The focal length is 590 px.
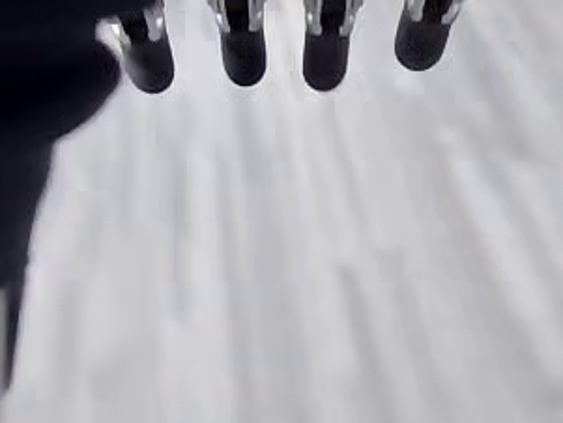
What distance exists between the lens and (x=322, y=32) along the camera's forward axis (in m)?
0.156

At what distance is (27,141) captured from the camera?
0.077m

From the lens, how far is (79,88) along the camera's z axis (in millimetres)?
79

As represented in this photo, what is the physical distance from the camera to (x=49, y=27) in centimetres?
7.0

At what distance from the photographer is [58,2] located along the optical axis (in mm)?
68

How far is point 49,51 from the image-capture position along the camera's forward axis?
0.241 feet

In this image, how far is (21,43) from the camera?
70mm
